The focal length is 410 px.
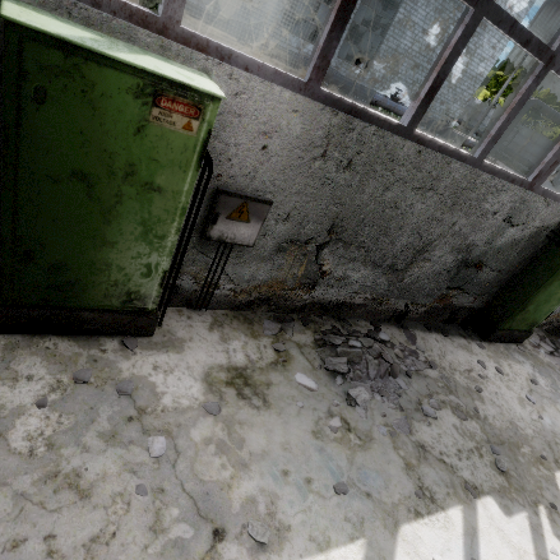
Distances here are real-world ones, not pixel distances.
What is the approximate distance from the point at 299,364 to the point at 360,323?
1.79 meters

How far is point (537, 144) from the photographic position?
47.4 meters

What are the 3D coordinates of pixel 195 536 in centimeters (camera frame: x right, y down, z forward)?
(-64, 196, 288)

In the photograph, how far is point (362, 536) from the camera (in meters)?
3.45

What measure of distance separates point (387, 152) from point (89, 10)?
118 inches

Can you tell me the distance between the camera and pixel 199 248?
14.7 feet

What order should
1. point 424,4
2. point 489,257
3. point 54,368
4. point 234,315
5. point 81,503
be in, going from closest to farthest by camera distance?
point 81,503, point 54,368, point 234,315, point 489,257, point 424,4

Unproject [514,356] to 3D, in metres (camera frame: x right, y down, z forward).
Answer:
(4.57, 1.54, 7.91)

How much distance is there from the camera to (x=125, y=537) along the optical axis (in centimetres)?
268

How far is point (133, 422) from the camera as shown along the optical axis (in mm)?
3429

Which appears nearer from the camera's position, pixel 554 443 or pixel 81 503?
pixel 81 503

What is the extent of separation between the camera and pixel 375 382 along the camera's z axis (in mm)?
5343

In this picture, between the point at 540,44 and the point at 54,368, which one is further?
the point at 540,44

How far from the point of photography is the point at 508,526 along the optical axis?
4280mm

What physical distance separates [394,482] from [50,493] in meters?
3.23

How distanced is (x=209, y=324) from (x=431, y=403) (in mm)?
3225

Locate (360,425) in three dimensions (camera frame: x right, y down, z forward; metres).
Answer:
(0.93, 1.71, 4.59)

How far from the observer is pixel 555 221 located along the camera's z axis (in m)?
6.88

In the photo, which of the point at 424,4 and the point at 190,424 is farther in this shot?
the point at 424,4

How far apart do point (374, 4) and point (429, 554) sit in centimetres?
3602

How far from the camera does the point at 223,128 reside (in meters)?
3.78

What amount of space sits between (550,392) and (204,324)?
21.4 feet

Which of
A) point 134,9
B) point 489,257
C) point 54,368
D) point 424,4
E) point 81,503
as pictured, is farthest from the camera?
point 424,4
